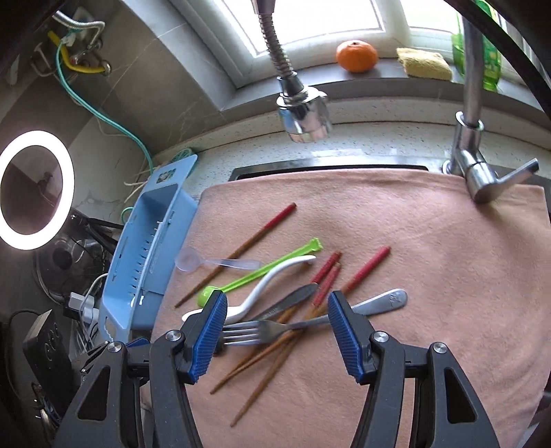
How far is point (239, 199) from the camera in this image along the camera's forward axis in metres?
0.309

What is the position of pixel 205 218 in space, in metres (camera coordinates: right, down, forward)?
(-0.112, -0.033, 0.322)

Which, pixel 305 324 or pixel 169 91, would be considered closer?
pixel 305 324

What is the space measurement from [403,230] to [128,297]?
511 millimetres

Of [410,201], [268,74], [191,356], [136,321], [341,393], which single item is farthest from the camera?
[268,74]

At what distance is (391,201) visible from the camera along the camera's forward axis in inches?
8.02

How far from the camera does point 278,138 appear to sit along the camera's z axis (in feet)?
1.318

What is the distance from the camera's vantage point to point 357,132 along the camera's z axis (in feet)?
1.054

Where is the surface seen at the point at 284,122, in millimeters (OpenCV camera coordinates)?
(8, -118, 191)

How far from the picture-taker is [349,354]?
7.5 cm

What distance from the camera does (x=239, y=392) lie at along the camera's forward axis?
188 millimetres

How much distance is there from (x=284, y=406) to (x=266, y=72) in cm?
59.5

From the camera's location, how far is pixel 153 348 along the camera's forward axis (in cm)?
6.4

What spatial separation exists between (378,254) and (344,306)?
111 mm

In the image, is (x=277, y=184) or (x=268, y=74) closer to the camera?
(x=277, y=184)

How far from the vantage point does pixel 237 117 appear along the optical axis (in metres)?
0.408

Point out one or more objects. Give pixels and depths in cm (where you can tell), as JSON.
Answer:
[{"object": "fork", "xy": [275, 328], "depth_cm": 19.8}, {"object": "ring light", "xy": [34, 190]}, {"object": "chrome faucet", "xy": [302, 110], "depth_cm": 17.0}, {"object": "sponge", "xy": [424, 64]}]

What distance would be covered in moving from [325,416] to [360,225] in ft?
0.638
